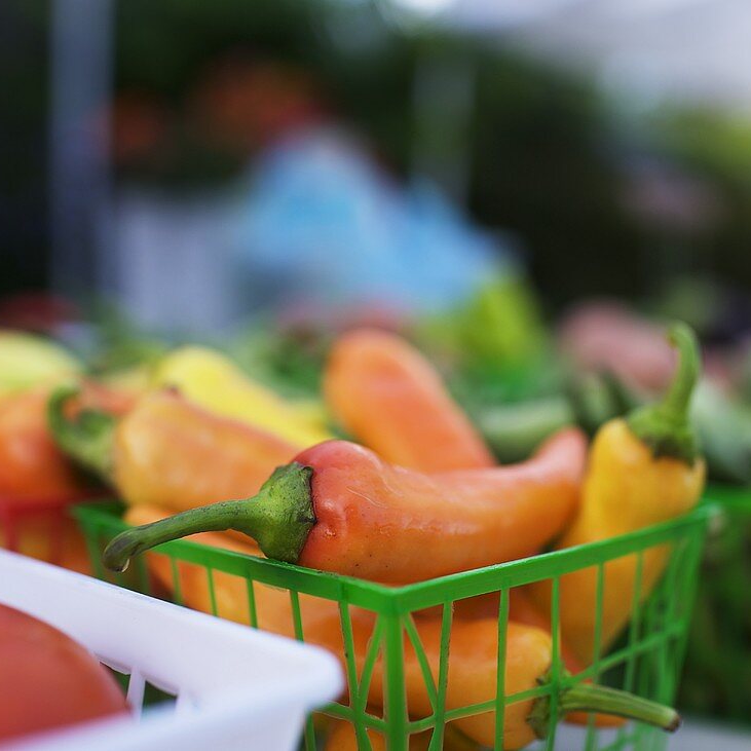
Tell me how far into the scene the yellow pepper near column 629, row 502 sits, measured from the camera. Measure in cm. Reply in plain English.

The yellow pepper near column 629, row 502 is at a depth of 38.7 cm.

